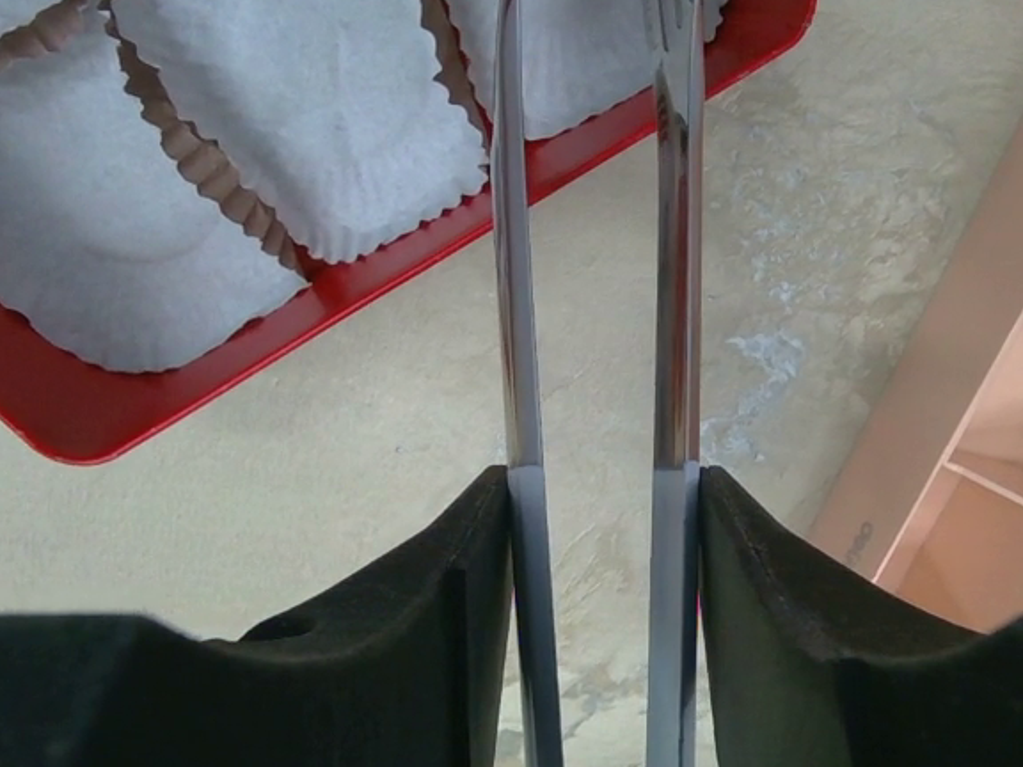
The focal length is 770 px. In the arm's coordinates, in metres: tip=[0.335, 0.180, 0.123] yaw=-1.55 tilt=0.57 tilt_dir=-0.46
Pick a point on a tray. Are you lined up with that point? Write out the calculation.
Tray: pixel (80, 411)
Where the gripper would land: (510, 318)
Error right in the picture ≈ -0.110 m
Error up in the picture ≈ -0.001 m
Picture right, in the arm's axes = (cos(yaw), sin(yaw)) = (cos(-1.55), sin(-1.55)) = (0.021, -1.000)
Picture up, in the arm's axes = (-sin(yaw), cos(yaw)) = (1.000, 0.021)
Move = error right * picture right + error up * picture up = -0.110 * (0.021, -1.000) + (-0.001) * (1.000, 0.021) = (-0.003, 0.110) m
New position = tip + move = (0.335, 0.180) + (-0.003, 0.110) = (0.332, 0.290) m
Distance to move = sqrt((-0.003)^2 + 0.110^2) = 0.110 m
Lined up (within 0.02 m)? 0.110 >= 0.02, so no
